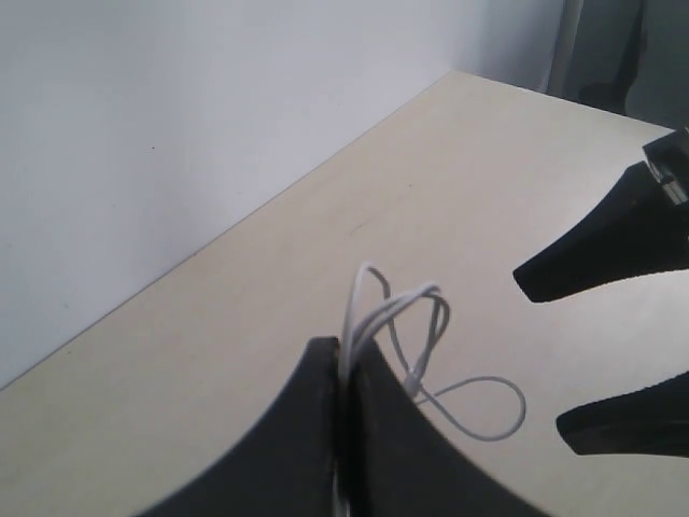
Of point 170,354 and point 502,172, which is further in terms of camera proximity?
point 502,172

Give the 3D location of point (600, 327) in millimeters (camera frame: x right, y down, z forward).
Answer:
(275, 100, 571)

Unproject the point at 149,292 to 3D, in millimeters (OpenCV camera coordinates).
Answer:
(-239, 71, 658)

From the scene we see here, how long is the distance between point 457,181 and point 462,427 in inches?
15.07

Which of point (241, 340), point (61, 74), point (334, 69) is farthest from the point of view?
point (334, 69)

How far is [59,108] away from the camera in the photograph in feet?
1.615

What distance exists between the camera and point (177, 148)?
610mm

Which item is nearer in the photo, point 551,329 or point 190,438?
point 190,438

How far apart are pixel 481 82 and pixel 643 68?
1.781 feet

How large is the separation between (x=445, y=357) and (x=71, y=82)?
1.477 feet

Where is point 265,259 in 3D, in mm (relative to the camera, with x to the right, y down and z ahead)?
(-100, 32, 686)

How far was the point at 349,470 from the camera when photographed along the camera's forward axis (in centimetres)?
10.1

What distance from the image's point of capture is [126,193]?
0.585 meters

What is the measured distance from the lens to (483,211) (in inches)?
28.42

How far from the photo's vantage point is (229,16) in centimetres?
58.9

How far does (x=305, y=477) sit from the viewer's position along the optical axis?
6.6 centimetres

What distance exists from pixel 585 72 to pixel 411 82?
5.320 ft

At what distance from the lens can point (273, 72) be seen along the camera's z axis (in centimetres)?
67.5

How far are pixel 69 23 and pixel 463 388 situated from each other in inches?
19.51

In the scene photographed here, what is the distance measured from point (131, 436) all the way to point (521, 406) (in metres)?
0.377

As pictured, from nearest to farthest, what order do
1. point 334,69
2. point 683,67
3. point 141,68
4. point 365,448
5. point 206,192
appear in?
point 365,448, point 141,68, point 206,192, point 334,69, point 683,67

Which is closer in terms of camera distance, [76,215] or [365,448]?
[365,448]

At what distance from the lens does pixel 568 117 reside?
2.884 feet
